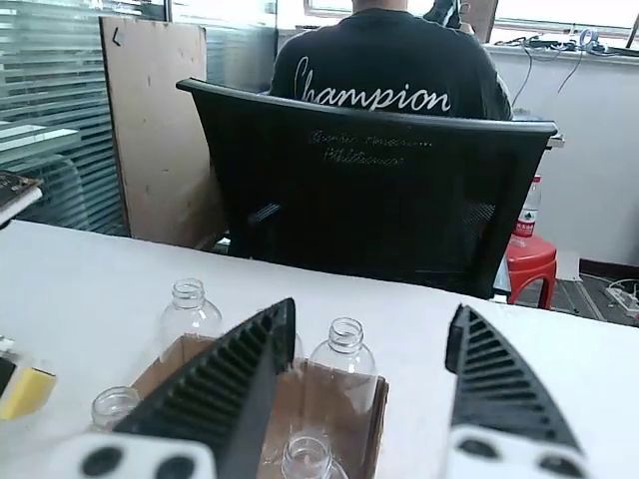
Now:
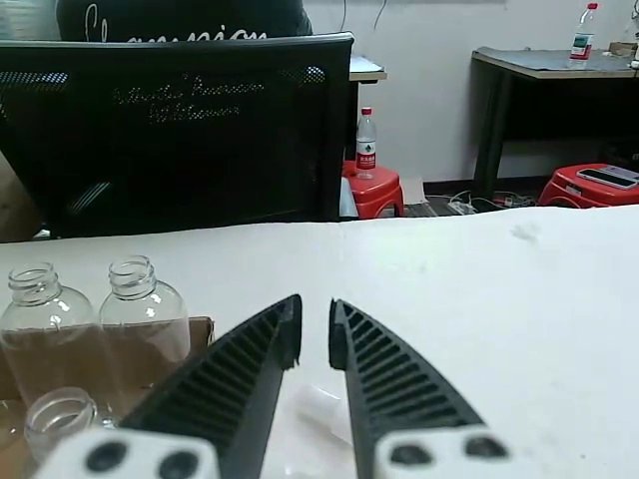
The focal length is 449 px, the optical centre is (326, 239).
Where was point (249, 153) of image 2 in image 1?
[420, 213]
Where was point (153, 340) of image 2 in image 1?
[348, 393]
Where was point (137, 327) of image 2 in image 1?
[340, 376]
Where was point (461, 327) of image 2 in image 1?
[623, 456]
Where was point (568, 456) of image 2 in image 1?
out of view
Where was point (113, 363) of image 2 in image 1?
[312, 400]
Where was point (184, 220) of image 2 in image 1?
[346, 259]
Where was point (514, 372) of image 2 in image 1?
out of view
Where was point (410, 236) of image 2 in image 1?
[578, 338]
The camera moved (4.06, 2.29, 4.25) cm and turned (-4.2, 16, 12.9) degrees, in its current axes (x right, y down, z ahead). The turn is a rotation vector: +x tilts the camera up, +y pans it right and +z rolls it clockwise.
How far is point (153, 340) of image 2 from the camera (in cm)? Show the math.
In image 1: (348, 393)
Lens distortion: small
Corrected for the turn = (348, 393) rotated by (4.2, -16, -12.9) degrees = (253, 365)
Shift in x = 253 - 153 = 100 px
Pixels from centre = 253 - 326 = -73 px
Depth = (focal length * move right - pixels from centre * move ahead) / shift = (449 * 4.06 - (-73) * 4.25) / 100 = (1822.94 - (-310.25)) / 100 = 2133.19 / 100 = 21.3 cm
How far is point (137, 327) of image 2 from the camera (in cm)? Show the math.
In image 1: (340, 376)
Lens distortion: small
Corrected for the turn = (340, 376) rotated by (4.2, -16, -12.9) degrees = (241, 351)
Shift in x = 241 - 137 = 104 px
Pixels from centre = 241 - 326 = -85 px
Depth = (focal length * move right - pixels from centre * move ahead) / shift = (449 * 4.06 - (-85) * 4.25) / 104 = (1822.94 - (-361.25)) / 104 = 2184.19 / 104 = 21.0 cm
